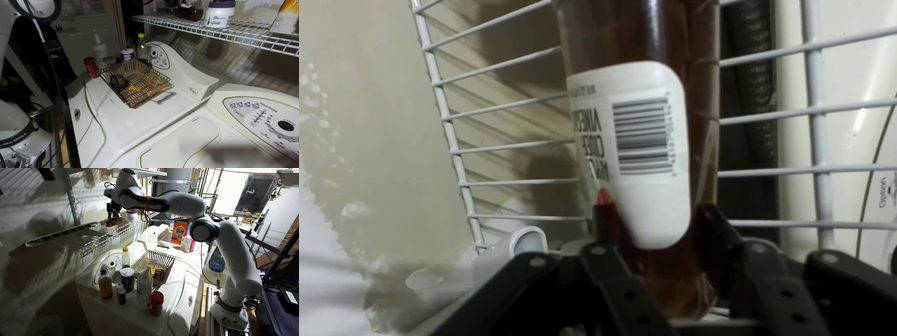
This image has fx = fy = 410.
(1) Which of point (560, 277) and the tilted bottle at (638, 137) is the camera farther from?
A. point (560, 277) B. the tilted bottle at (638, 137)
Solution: B.
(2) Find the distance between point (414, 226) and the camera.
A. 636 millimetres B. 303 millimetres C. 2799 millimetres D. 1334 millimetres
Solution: B.
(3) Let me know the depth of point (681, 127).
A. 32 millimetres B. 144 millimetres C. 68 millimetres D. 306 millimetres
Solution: B.
